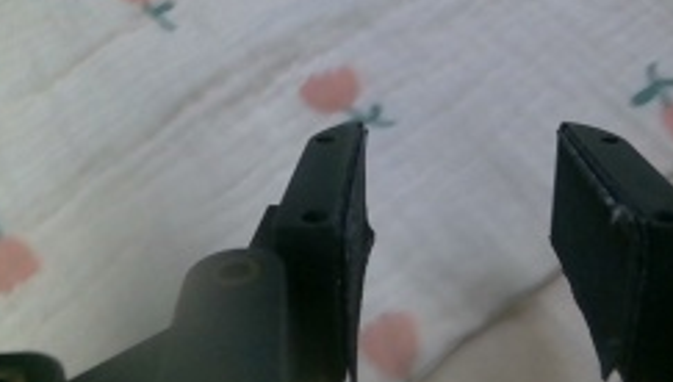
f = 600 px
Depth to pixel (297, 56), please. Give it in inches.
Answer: 7.2 inches from the camera.
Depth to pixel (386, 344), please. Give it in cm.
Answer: Close to 14.4 centimetres.
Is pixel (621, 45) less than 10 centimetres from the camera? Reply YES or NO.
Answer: NO
